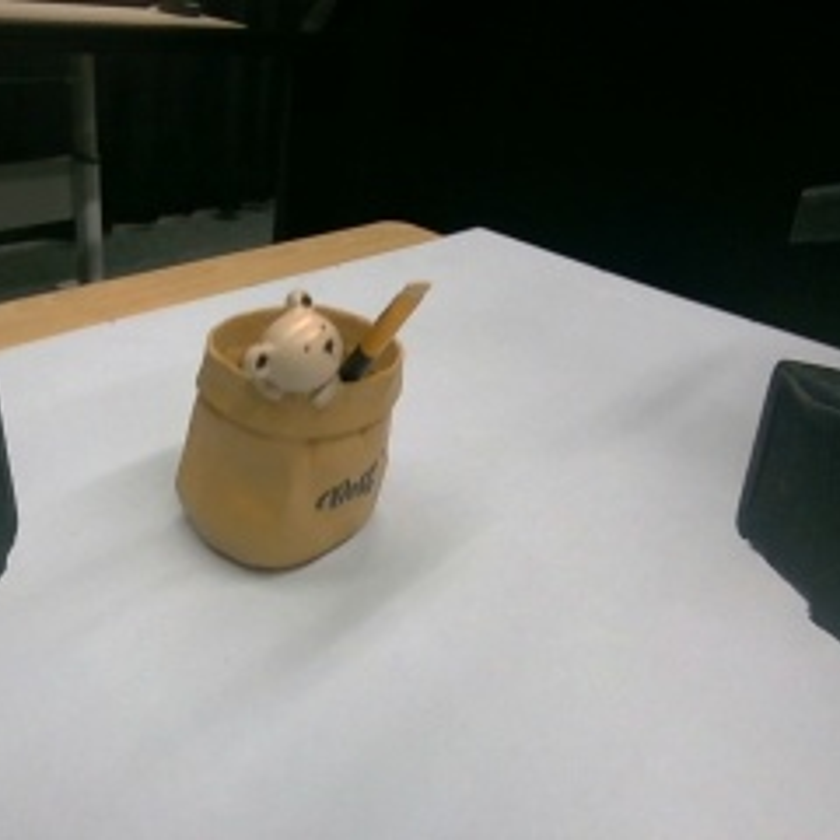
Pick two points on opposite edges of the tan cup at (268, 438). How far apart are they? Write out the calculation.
True size ≈ 7.6 cm
Edge pixels: (191, 423), (386, 463)
Apparent size = √((386 − 191)² + (463 − 423)²) = 199 px
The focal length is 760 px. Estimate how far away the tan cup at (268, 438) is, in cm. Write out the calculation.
Distance = focal length × true size / apparent size = 760 × 7.6 / 199 = 29.0 cm
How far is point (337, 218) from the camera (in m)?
1.563
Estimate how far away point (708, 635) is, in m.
0.287
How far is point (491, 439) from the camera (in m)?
0.395
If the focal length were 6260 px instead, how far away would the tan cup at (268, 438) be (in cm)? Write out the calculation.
Distance = focal length × true size / apparent size = 6260 × 7.6 / 199 = 239.1 cm
